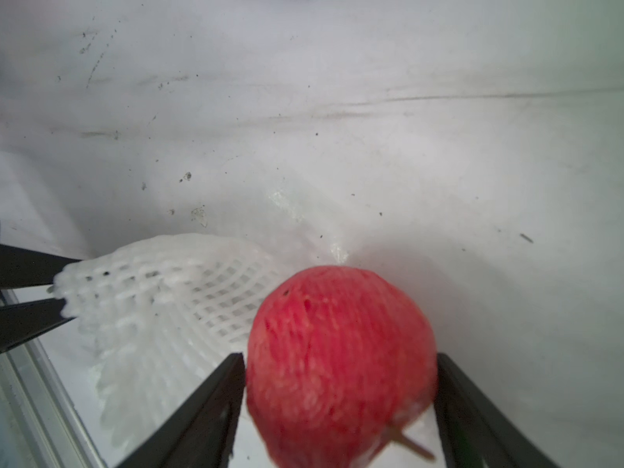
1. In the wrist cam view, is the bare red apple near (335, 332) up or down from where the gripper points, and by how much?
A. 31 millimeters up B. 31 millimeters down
A
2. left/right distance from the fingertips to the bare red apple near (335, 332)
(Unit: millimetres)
1 millimeter to the left
